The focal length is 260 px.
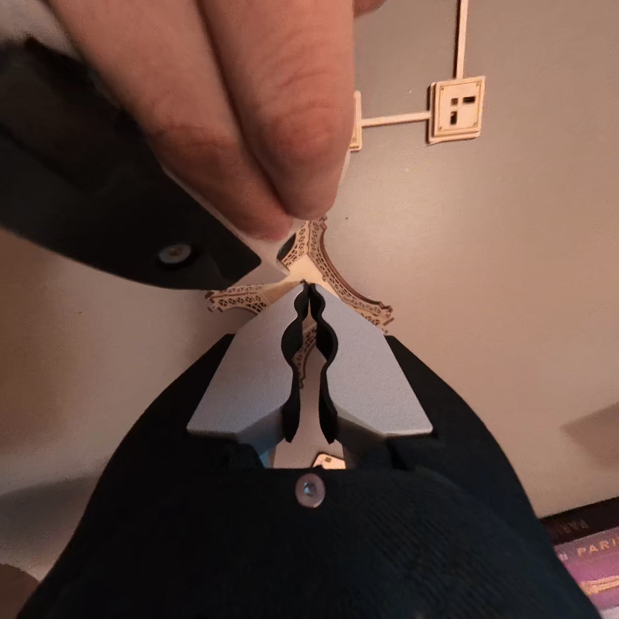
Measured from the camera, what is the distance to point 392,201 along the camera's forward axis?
0.467 ft

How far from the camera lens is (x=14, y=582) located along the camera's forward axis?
14.7 cm

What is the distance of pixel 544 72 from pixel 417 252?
0.322 feet

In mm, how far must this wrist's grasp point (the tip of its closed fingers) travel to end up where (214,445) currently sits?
105

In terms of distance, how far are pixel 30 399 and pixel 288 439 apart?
0.727ft

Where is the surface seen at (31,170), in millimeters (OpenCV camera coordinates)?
(-30, -15, 28)

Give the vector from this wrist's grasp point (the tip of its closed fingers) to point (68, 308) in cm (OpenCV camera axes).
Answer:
(-15.3, 1.4, 1.2)

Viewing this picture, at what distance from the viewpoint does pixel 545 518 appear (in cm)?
20.2

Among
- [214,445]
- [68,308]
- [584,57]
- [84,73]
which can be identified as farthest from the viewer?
[68,308]

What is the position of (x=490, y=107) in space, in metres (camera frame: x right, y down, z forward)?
(0.090, -0.100, 0.129)

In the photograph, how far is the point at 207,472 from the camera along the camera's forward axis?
2.19 inches

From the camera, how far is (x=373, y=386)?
2.97 inches

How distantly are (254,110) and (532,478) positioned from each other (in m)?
0.280

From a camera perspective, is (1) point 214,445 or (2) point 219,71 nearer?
(2) point 219,71

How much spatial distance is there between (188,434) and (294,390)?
28 mm

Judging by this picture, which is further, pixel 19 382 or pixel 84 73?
pixel 19 382

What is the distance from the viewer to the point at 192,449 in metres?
0.060

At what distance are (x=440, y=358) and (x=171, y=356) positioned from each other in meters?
0.177

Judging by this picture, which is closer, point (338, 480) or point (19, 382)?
point (338, 480)

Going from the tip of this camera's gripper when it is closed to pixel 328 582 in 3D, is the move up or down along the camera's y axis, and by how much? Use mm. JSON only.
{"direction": "down", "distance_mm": 56}

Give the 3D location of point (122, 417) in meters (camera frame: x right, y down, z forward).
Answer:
(-0.135, 0.079, 0.188)

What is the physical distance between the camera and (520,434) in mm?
183

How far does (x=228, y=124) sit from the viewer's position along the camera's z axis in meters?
0.043

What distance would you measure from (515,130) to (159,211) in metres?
0.174

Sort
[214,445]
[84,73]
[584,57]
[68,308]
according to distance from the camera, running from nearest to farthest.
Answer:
[84,73], [214,445], [584,57], [68,308]

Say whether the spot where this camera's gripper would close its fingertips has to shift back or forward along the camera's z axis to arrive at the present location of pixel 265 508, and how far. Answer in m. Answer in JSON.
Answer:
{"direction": "back", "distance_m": 0.106}

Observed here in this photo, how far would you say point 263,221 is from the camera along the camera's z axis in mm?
68
